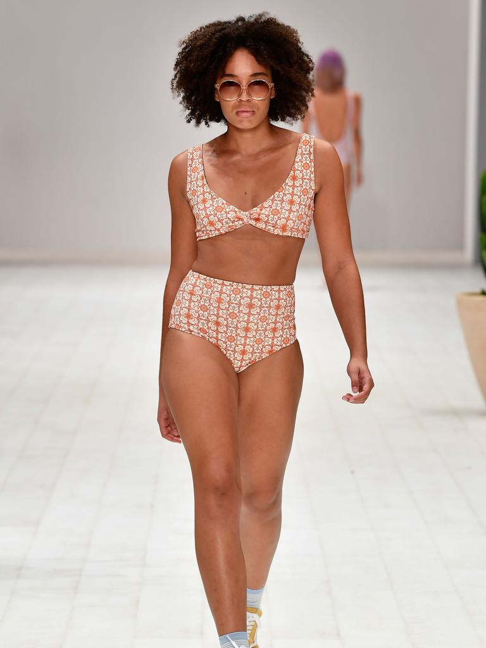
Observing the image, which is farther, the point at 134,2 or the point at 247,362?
the point at 134,2

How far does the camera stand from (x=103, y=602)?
6176 millimetres

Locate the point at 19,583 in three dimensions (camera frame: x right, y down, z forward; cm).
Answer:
(-62, 72, 643)

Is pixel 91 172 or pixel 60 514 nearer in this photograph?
pixel 60 514

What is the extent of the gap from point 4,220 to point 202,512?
65.1 feet

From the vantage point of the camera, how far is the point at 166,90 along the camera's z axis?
24.1 meters

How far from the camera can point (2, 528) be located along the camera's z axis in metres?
7.39

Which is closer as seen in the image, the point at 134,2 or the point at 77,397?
the point at 77,397

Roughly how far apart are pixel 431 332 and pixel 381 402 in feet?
13.3

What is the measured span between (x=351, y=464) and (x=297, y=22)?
1507 cm

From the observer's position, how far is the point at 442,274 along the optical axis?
21.6m

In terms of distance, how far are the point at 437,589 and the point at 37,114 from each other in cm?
1817

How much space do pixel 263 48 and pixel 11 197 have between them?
63.6ft

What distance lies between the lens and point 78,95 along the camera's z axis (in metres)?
23.9

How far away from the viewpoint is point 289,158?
16.6 feet

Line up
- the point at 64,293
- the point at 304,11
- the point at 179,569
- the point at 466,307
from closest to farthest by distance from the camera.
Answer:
the point at 179,569, the point at 466,307, the point at 64,293, the point at 304,11

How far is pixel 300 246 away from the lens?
5.19 meters

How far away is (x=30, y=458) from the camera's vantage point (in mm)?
9195

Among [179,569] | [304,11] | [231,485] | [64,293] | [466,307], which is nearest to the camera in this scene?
[231,485]

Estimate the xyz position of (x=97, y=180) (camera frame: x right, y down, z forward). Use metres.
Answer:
(-1.51, -1.50, 24.23)

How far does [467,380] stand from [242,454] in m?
7.30

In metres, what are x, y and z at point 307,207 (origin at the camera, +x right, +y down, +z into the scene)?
(0.14, -0.25, 5.06)

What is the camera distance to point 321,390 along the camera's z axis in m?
11.8
